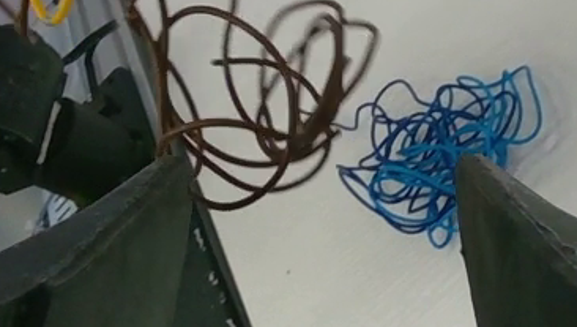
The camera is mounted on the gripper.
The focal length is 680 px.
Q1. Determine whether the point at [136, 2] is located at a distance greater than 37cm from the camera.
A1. yes

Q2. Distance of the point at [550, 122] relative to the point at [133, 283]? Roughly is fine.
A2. Close to 25cm.

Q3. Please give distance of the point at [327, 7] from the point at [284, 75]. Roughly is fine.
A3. 5cm or so.

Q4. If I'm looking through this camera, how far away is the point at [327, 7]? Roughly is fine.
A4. Somewhere near 44cm.

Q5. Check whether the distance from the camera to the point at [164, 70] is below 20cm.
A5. no

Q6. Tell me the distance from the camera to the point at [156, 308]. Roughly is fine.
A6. About 12cm.

